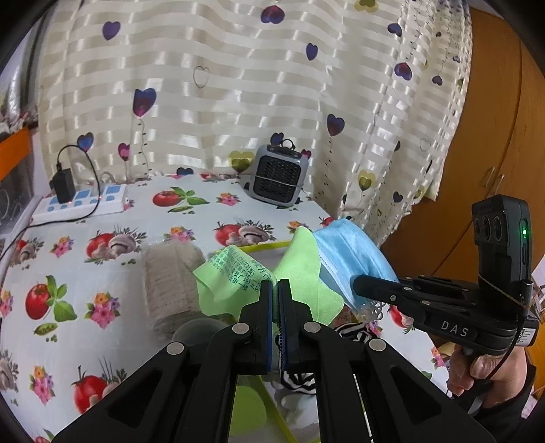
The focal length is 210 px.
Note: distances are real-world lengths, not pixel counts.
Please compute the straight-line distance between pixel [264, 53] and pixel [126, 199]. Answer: 0.467 m
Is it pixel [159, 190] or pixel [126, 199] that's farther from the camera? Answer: pixel [159, 190]
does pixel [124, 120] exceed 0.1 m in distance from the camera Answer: yes
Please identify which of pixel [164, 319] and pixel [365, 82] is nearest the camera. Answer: pixel [164, 319]
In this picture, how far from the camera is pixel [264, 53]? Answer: 0.367 m
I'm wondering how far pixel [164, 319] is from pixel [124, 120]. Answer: 0.435 m
